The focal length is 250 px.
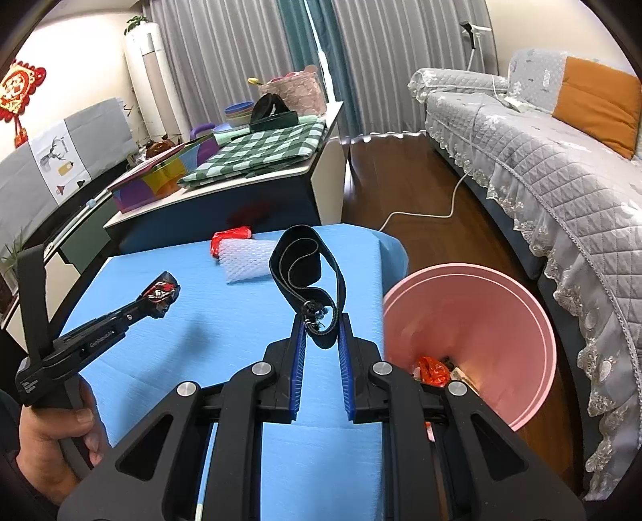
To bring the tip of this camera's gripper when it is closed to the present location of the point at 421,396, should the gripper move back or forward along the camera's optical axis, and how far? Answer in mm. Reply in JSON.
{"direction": "back", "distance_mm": 62}

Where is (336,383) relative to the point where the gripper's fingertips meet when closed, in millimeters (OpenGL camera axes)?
(13, -74, -78)

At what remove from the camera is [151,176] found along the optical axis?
0.404 meters

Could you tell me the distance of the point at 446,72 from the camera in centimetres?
106.7

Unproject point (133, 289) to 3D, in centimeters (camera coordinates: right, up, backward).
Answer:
(-37.6, -5.3, -38.8)

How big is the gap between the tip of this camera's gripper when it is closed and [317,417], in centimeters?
11.3

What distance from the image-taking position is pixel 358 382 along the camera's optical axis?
72mm

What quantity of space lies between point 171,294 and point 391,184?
1.129m

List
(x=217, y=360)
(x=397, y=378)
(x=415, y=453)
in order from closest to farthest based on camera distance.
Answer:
(x=415, y=453) → (x=397, y=378) → (x=217, y=360)

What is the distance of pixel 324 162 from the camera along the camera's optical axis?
19.12 inches

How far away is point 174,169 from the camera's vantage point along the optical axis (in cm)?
42.7

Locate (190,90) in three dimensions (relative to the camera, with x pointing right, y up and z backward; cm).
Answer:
(-124.7, 165.4, -168.1)

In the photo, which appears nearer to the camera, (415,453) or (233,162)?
(415,453)

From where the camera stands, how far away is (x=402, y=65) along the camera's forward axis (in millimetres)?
1437

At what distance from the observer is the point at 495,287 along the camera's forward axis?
11.60 inches

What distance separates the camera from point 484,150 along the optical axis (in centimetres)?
64.5

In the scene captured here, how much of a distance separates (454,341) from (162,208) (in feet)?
2.036

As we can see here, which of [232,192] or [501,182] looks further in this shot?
[501,182]

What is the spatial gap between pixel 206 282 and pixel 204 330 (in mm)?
95

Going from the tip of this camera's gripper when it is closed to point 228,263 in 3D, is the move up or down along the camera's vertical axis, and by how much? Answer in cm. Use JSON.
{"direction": "up", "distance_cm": 3.7}

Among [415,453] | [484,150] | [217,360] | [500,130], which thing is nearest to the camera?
[415,453]

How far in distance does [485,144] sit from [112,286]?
1.152 meters

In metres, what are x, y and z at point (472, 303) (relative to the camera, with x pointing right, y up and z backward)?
(0.239, -0.064, -0.332)

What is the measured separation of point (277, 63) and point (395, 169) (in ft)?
4.624

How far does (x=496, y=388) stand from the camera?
0.295 metres

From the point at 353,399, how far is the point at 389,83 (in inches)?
87.21

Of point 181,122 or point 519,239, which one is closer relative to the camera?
point 519,239
